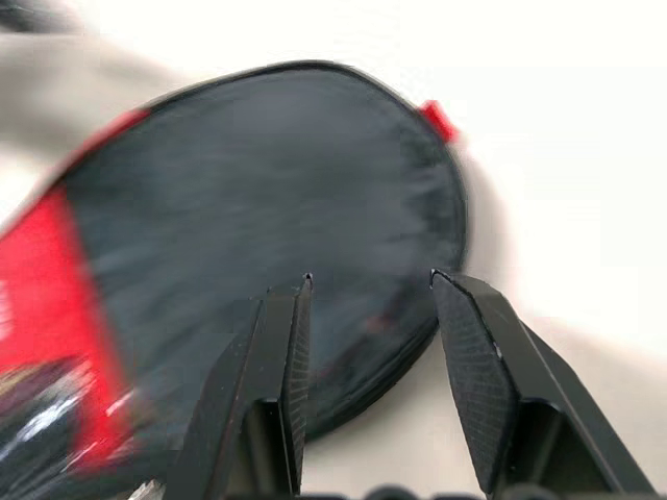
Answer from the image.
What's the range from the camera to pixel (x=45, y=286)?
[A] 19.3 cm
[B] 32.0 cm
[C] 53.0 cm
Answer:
[A]
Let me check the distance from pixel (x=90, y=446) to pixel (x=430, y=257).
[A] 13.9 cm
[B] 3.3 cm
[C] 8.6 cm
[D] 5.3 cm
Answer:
[A]
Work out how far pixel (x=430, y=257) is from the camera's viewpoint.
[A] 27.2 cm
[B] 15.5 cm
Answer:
[B]
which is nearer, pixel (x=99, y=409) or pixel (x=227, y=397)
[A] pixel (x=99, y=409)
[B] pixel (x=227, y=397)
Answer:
[B]
